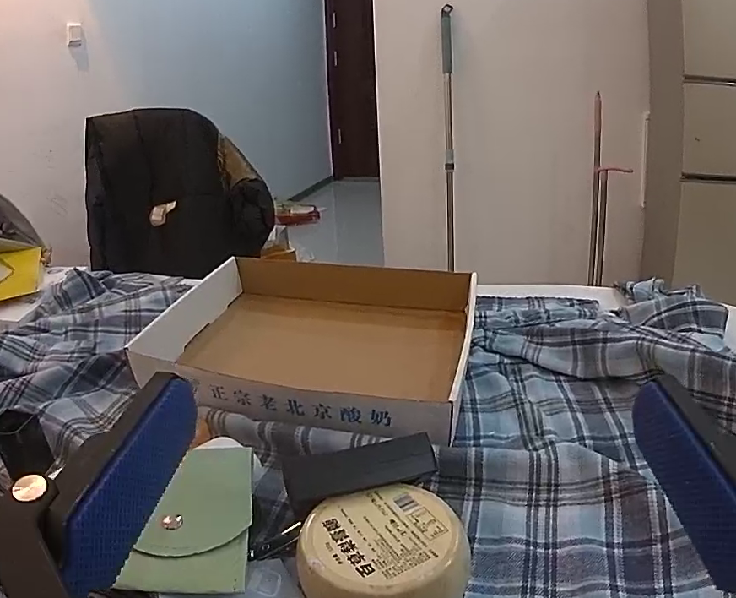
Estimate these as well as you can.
Which is nearer in depth, the spot at (280,100) or the spot at (28,124)?
A: the spot at (28,124)
B: the spot at (280,100)
Answer:
A
Depth comparison between the spot at (383,545) and the spot at (691,67): which is farther?
A: the spot at (383,545)
B: the spot at (691,67)
Answer:
B
Need depth of the spot at (608,553) from the camera.
A: 0.22m
B: 0.13m
C: 0.36m
D: 0.08m
Answer:
A
